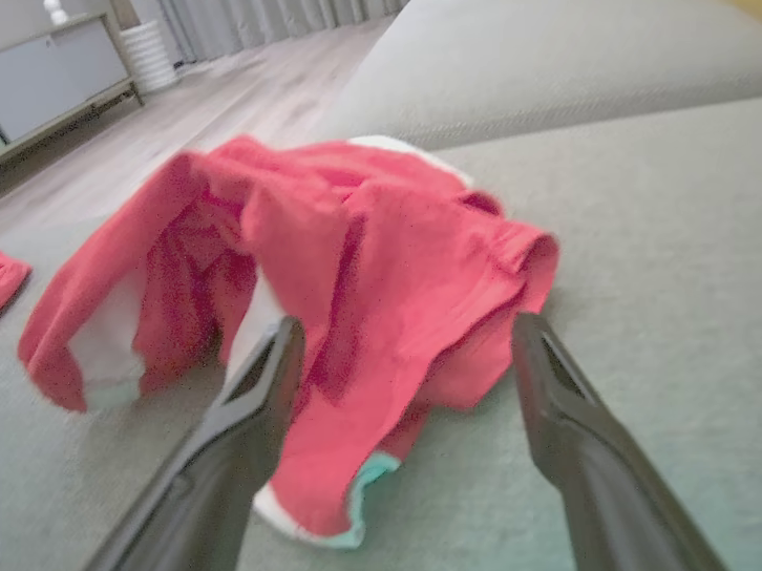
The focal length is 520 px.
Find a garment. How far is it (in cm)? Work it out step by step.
Location: (331, 230)
Edge pixels: (119, 211), (467, 408)
Span in pixels = √((467 - 119)² + (408 - 211)²) = 400 px
Real span ≈ 13.2 cm
Distance = focal length · real span / span in pixels = 520 · 13.2 / 400 = 17.2 cm
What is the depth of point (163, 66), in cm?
301.6
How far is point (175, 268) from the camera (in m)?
0.194
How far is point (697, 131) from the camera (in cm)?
31.8
